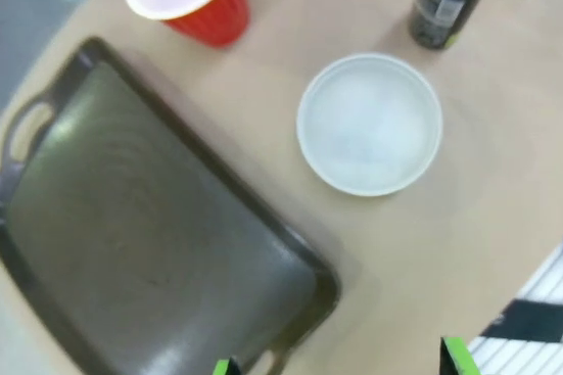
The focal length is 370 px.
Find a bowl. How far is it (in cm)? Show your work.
Pixel: (371, 122)
Opposite edges: (318, 74), (420, 176)
Size in the image = √((420 - 318)² + (176 - 74)²) = 144 px
Physical size ≈ 12.8 cm
Distance from the camera = focal length · physical size / size in the image = 370 · 12.8 / 144 = 32.9 cm
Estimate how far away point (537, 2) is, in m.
0.33
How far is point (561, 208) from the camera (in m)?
0.35
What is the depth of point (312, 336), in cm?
33.2
